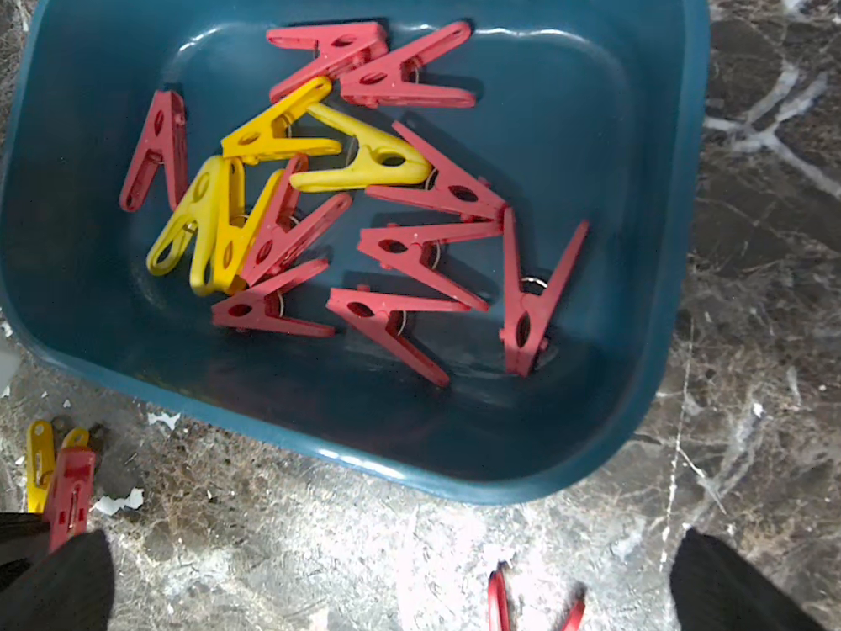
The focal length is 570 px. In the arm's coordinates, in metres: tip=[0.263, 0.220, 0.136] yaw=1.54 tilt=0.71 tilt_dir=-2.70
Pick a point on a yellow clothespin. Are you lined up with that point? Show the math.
Yellow clothespin: pixel (388, 164)
Spot straight below the gripper: (471, 475)
Gap right in the picture ≈ -0.047 m
Gap up in the picture ≈ 0.098 m
Picture right, in the arm's axes = (cos(yaw), sin(yaw)) = (cos(1.54), sin(1.54)) = (0.031, 1.000)
Picture up, in the arm's axes = (-sin(yaw), cos(yaw)) = (-1.000, 0.031)
Move = gap right × picture right + gap up × picture up = -0.047 × (0.031, 1.000) + 0.098 × (-1.000, 0.031) = (-0.099, -0.044) m
New position = tip + move = (0.263, 0.220) + (-0.099, -0.044) = (0.164, 0.176) m
Length of the move = √((-0.099)² + (-0.044)²) = 0.108 m
Lined up (within 0.02 m)? 0.108 ≥ 0.02, so no
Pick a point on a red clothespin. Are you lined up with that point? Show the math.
Red clothespin: pixel (528, 308)
Spot straight below the gripper: (471, 475)
Gap right in the picture ≈ 0.009 m
Gap up in the picture ≈ 0.042 m
Picture right, in the arm's axes = (cos(yaw), sin(yaw)) = (cos(1.54), sin(1.54)) = (0.031, 1.000)
Picture up, in the arm's axes = (-sin(yaw), cos(yaw)) = (-1.000, 0.031)
Move = gap right × picture right + gap up × picture up = 0.009 × (0.031, 1.000) + 0.042 × (-1.000, 0.031) = (-0.042, 0.010) m
New position = tip + move = (0.263, 0.220) + (-0.042, 0.010) = (0.221, 0.230) m
Length of the move = √((-0.042)² + 0.010²) = 0.043 m
Lined up (within 0.02 m)? 0.043 ≥ 0.02, so no
